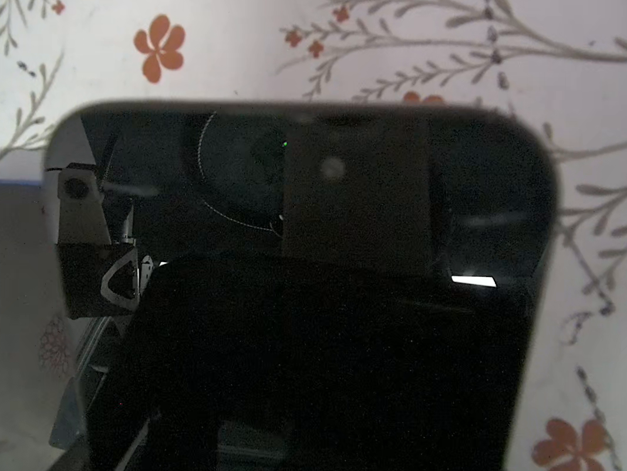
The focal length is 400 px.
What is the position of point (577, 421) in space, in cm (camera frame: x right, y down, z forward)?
(6.1, 4.0, 10.0)

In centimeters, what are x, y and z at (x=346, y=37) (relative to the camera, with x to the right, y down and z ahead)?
(0.8, -4.8, 10.0)

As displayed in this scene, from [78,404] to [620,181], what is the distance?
0.478 feet

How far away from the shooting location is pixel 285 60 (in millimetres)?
102

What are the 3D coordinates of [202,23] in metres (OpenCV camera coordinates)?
(-0.031, -0.056, 0.104)

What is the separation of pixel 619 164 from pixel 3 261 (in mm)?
161

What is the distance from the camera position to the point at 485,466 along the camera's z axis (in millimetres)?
80

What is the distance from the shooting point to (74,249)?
0.340ft

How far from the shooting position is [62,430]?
0.108 metres

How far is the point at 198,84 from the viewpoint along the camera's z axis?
10.6cm

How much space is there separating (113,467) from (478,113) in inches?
4.41

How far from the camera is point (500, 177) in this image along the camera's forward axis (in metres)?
0.097

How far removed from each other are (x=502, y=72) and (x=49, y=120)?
0.417 feet

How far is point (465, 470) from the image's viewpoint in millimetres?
85

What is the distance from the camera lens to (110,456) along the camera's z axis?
0.272 feet

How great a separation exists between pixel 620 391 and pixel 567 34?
0.078m

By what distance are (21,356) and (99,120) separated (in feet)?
0.220

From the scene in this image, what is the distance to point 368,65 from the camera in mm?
100
